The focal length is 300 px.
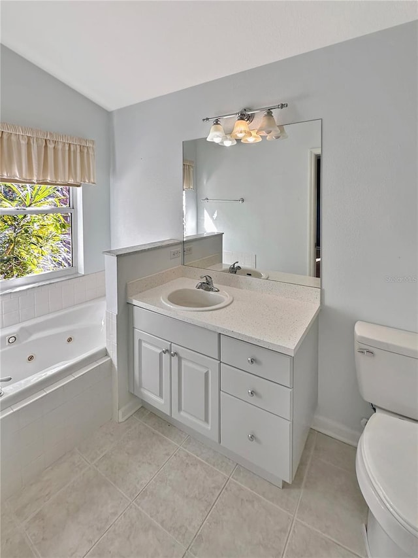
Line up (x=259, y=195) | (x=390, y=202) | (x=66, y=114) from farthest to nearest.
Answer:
1. (x=66, y=114)
2. (x=259, y=195)
3. (x=390, y=202)

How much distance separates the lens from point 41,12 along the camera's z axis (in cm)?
174

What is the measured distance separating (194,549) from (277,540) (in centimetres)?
36

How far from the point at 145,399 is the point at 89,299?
1306 mm

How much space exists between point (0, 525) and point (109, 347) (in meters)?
0.96

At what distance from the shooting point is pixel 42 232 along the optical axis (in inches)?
102

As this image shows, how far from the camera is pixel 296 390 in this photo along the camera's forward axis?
1.43 metres

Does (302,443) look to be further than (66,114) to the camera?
No

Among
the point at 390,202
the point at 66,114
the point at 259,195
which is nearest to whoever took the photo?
the point at 390,202

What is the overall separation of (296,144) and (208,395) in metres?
1.55

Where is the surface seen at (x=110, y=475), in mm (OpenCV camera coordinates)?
(-537, 1067, 1619)

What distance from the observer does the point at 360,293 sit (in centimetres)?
169

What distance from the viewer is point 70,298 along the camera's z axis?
2703 mm

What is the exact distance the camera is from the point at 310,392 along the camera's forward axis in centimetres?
174

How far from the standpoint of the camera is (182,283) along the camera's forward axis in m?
2.25

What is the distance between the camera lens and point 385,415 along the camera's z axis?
137cm

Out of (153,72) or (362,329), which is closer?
(362,329)

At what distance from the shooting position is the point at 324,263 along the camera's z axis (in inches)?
70.2

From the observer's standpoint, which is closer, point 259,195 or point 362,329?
point 362,329

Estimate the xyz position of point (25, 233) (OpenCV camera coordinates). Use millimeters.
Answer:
(-1525, -379, 2475)

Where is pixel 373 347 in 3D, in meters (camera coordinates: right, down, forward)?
(0.84, 0.35, 1.52)

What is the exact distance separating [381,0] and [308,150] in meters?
0.67

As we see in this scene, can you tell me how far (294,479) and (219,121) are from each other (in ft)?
7.38
